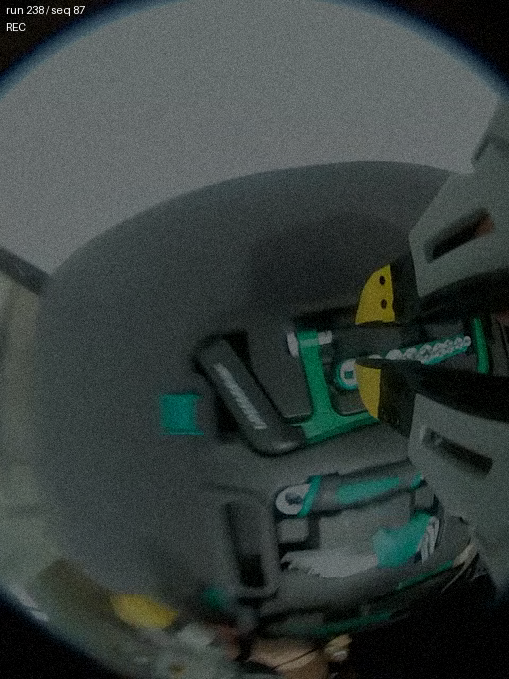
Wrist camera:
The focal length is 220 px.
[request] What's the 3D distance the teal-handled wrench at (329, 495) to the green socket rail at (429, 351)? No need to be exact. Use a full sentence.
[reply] The distance of the teal-handled wrench at (329, 495) from the green socket rail at (429, 351) is about 5 in.
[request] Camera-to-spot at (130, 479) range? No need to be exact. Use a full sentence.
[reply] In this image, the depth of the spot at (130, 479) is roughly 7 in.
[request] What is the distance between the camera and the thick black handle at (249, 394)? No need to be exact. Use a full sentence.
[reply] Looking through the camera, the thick black handle at (249, 394) is about 6 in away.
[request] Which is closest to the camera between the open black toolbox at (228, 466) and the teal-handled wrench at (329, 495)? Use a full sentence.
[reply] Between the open black toolbox at (228, 466) and the teal-handled wrench at (329, 495), the one that comes first in depth is the teal-handled wrench.
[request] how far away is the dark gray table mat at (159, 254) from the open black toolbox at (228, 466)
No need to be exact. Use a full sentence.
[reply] The segment joining the open black toolbox at (228, 466) and the dark gray table mat at (159, 254) has a length of 10 in.
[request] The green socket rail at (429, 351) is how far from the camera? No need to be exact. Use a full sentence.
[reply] The camera is separated from the green socket rail at (429, 351) by 5 in.
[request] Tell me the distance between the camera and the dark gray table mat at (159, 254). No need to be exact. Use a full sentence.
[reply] The z-distance from the camera to the dark gray table mat at (159, 254) is 10 in.
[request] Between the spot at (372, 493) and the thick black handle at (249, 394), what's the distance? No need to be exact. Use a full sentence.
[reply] Measured point to point, the spot at (372, 493) and the thick black handle at (249, 394) are 4 in apart.
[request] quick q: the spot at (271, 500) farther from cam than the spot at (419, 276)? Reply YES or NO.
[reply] YES
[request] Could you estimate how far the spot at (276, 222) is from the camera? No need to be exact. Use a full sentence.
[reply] The camera is separated from the spot at (276, 222) by 8 in.
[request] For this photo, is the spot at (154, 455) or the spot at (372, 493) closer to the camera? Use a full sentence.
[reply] Checking the spot at (154, 455) against the spot at (372, 493), the one with less depth is the spot at (372, 493).
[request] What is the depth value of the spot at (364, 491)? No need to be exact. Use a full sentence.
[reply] The spot at (364, 491) lies at roughly 4 in from the camera.
